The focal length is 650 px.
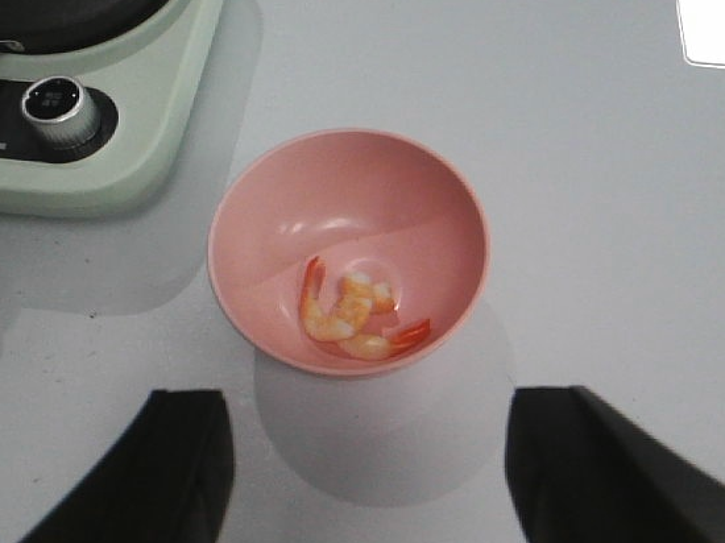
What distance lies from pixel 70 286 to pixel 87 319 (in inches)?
0.95

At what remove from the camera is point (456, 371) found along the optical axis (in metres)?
0.34

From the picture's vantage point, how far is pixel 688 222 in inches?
14.88

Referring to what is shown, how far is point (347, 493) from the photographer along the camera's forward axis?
31.3 centimetres

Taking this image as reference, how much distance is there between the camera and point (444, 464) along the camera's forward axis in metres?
0.32

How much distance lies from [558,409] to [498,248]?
27.6 cm

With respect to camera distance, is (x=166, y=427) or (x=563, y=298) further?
(x=563, y=298)

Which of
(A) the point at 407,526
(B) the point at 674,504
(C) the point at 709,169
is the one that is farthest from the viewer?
(C) the point at 709,169

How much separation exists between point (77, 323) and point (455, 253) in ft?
0.68

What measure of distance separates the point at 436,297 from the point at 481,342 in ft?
0.13

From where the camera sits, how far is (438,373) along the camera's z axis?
0.34 meters

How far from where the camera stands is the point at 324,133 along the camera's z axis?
13.13 inches

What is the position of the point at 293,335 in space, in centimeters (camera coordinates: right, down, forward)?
(-3.6, 3.3, 33.3)

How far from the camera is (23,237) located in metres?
0.38

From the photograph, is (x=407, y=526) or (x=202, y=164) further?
(x=202, y=164)

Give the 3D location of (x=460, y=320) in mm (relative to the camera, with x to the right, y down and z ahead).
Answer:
(43, 21, 283)

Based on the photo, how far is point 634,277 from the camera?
362 millimetres

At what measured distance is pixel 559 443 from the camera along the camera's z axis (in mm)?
95

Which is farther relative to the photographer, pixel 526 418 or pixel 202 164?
pixel 202 164

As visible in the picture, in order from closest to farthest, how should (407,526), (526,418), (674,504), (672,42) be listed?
(674,504) < (526,418) < (407,526) < (672,42)

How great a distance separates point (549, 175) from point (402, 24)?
0.507 ft

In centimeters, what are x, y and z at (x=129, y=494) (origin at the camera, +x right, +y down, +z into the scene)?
(-2.9, 2.8, 8.2)

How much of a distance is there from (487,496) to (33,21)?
34.8 cm
